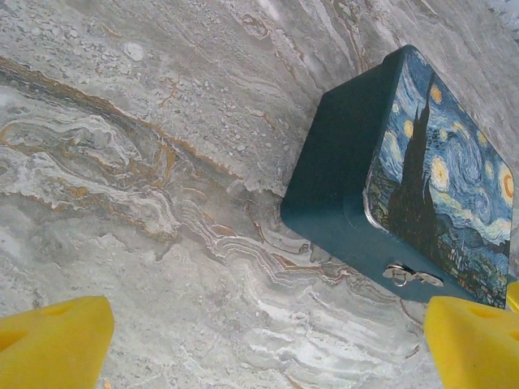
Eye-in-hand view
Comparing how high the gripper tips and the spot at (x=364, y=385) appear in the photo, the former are higher.
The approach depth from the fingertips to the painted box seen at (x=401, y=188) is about 0.09 m.
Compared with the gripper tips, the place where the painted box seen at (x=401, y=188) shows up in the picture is higher.
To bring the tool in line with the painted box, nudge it right.
